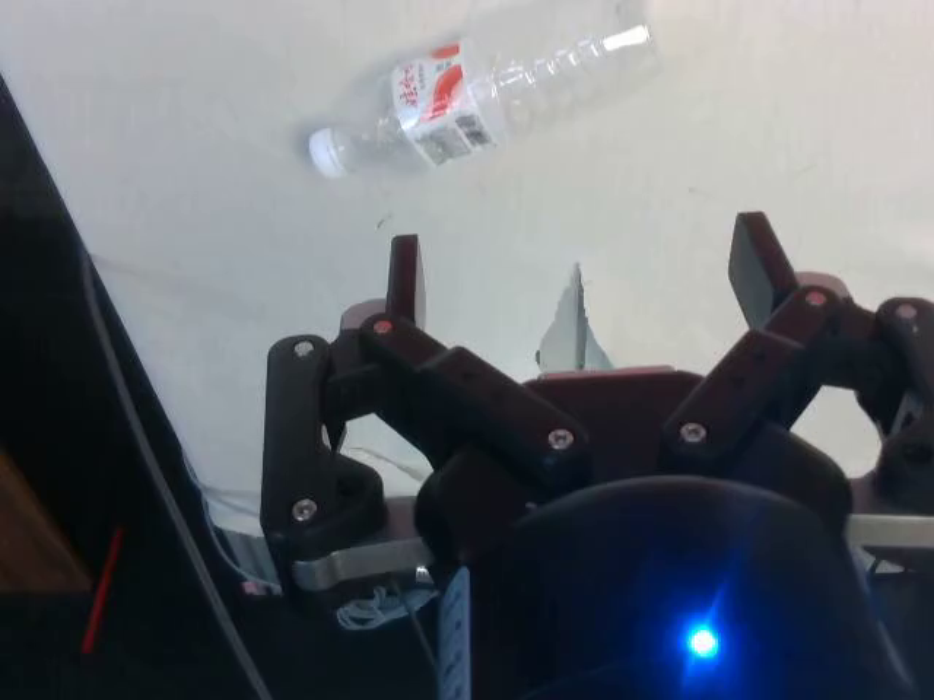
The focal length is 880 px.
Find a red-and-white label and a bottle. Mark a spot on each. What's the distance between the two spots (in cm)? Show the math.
Red-and-white label: at (435, 105), depth ≈ 52.4 cm
Bottle: at (533, 61), depth ≈ 50.7 cm
Difference in the image plane ≈ 6.0 cm
Depth difference = 52.4 − 50.7 = 1.7 cm
Distance = √(difference in the image plane² + depth difference²) = √(6.0² + 1.7²) = 6.2 cm
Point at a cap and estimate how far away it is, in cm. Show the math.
Pixel: (323, 146)
Edge pixels: (317, 132), (334, 178)
Size in the image = √((334 − 317)² + (178 − 132)²) = 49 px
Actual size ≈ 3.1 cm
Distance from the camera = focal length × actual size / size in the image = 880 × 3.1 / 49 = 55.7 cm
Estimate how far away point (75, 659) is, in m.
1.074
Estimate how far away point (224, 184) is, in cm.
63.4
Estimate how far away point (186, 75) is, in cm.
57.2
